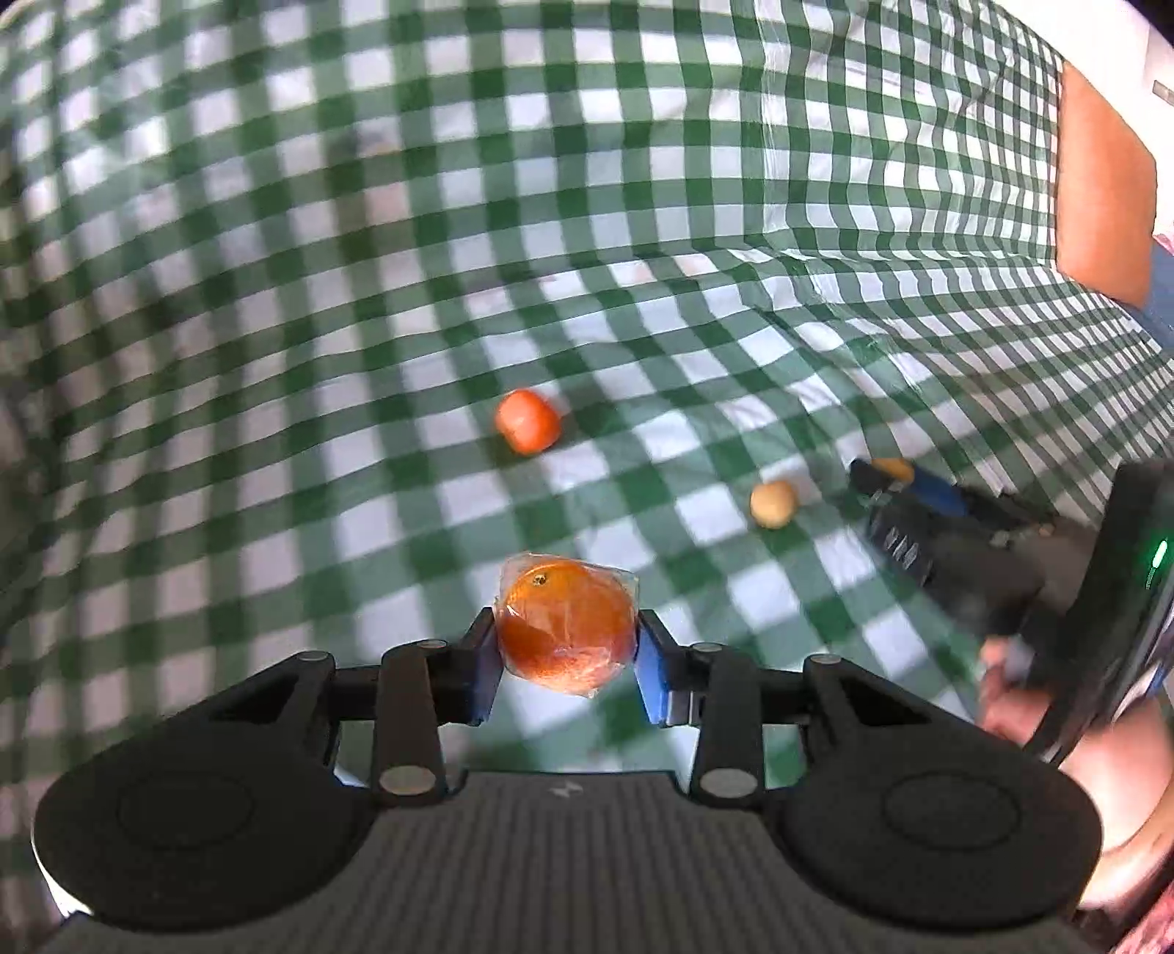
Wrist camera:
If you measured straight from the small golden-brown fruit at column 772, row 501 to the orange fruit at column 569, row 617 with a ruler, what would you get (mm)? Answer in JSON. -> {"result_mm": 190}
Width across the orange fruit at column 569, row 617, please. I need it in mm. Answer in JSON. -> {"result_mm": 33}
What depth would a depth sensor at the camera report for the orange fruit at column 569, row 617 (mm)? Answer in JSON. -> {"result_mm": 123}
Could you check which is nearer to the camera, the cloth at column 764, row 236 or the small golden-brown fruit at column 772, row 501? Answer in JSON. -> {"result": "small golden-brown fruit"}
